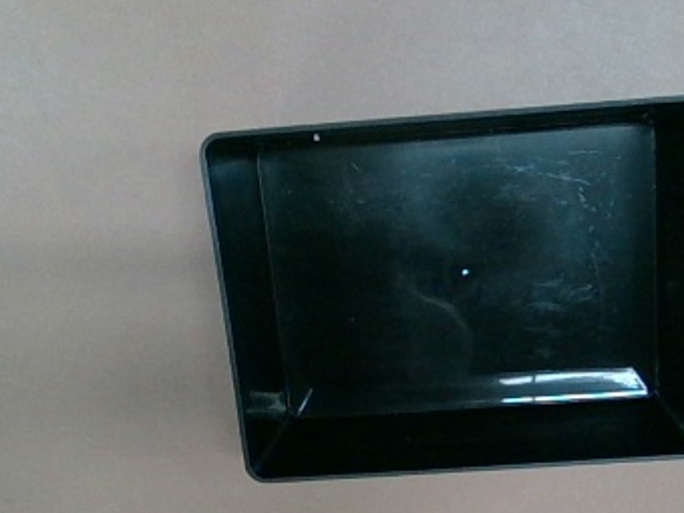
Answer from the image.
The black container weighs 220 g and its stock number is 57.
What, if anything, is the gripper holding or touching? No gripper is visible in the photo, and nothing is seen being held.
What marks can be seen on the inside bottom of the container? Pale scratches and scuffs
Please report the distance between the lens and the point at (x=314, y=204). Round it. about 61 centimetres
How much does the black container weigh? The black container weighs 220 g.
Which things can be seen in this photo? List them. A black box, a plain pinkish-beige surface
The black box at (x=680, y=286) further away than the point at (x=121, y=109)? no
